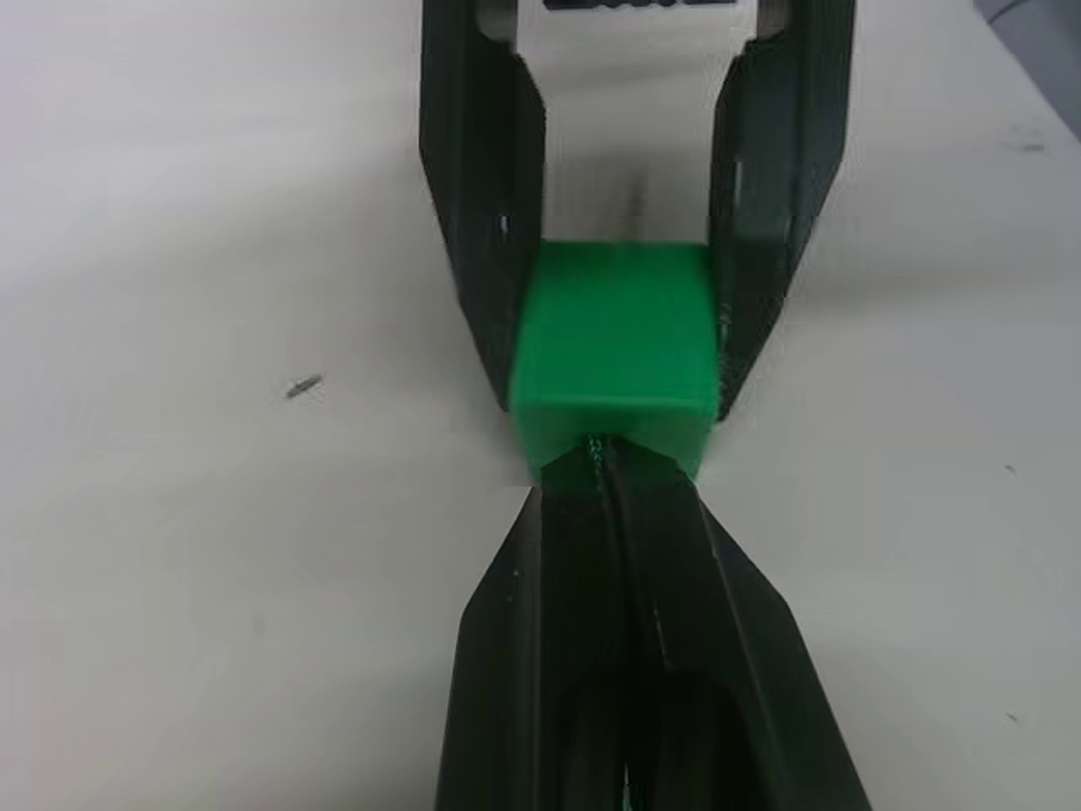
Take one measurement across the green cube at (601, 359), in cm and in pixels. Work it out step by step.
Physical span ≈ 2.8 cm
Edge pixels: (514, 359), (718, 359)
Apparent span = 718 - 514 = 204 px
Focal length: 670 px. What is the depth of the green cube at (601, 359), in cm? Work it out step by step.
Depth = focal length × physical span / apparent span = 670 × 2.8 / 204 = 9.2 cm
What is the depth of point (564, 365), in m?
0.09
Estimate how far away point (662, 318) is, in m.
0.09
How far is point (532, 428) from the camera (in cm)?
9.5
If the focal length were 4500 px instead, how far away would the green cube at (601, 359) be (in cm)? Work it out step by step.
Depth = focal length × physical span / apparent span = 4500 × 2.8 / 204 = 61.8 cm
